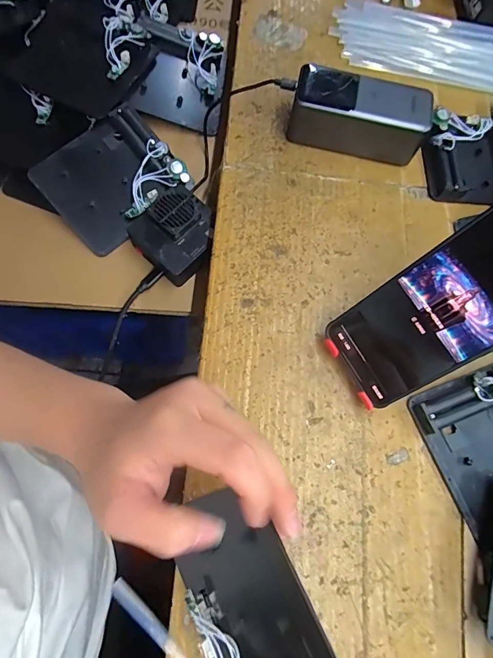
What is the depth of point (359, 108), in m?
0.362
